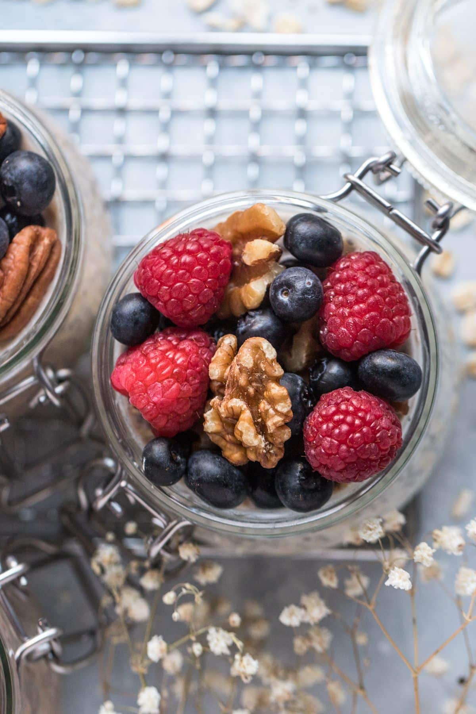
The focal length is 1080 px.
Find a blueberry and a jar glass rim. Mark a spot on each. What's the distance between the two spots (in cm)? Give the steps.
Blueberry: pixel (297, 400), depth ≈ 24.5 cm
Jar glass rim: pixel (108, 395), depth ≈ 27.4 cm
Difference in the image plane ≈ 4.6 cm
Depth difference = 27.4 − 24.5 = 2.9 cm
Straight-line distance = √(difference in the image plane² + depth difference²) = √(4.6² + 2.9²) = 5.4 cm
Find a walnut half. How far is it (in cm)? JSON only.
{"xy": [248, 403], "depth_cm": 24.5}
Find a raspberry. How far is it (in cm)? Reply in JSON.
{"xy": [362, 308], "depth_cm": 24.4}
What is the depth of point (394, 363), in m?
0.243
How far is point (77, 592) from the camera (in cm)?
33.3
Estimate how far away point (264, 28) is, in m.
0.341
